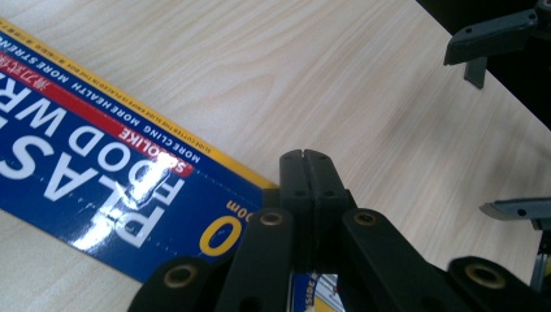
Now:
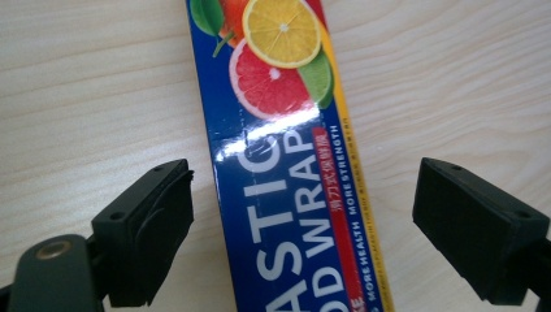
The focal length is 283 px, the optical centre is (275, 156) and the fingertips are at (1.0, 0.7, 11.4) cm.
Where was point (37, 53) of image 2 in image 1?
out of view
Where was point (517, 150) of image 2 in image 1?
[259, 75]
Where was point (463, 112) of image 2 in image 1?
[187, 60]
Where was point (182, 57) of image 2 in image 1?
out of view
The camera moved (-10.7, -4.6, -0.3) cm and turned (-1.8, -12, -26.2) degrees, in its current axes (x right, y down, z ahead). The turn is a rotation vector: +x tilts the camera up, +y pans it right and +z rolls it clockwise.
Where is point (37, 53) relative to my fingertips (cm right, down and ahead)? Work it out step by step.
Match in image 1: out of view, so can't triangulate
Estimated depth: about 12.8 cm
Right of the camera = (x - centre x) * depth / focal length = (37 - 275) * 12.8 / 283 = -10.8 cm
Down from the camera = (y - centre y) * depth / focal length = (53 - 156) * 12.8 / 283 = -4.7 cm
From the fingertips = (right, down, depth) - fingertips = (-10.8, -4.7, 12.8) - (1.0, 0.7, 11.4) = (-11.8, -5.4, 1.4) cm
Would the fingertips close on that exact spot? no
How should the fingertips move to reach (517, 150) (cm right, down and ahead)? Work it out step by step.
Match in image 1: (259, 75)
Lens distortion: small
With the camera's turn undone = (259, 75) rotated by (1.8, 12, 26.2) degrees = (358, 78)
Parallax in x = 358 - 517 = -159 px
Pixels from centre = 358 - 275 = 83 px
Depth = (focal length * move right - pixels from centre * move ahead) / parallax = (283 * (-10.7) - 83 * (-0.3)) / (-159) = (-3028.1 - (-24.9)) / (-159) = -3003.2 / (-159) = 18.9 cm
Right of the camera = (x - centre x) * depth / focal length = (517 - 275) * 18.9 / 283 = 16.2 cm
Down from the camera = (y - centre y) * depth / focal length = (150 - 156) * 18.9 / 283 = -0.4 cm
From the fingertips = (right, down, depth) - fingertips = (16.2, -0.4, 18.9) - (1.0, 0.7, 11.4) = (15.2, -1.1, 7.5) cm
Would the fingertips close on that exact spot? no
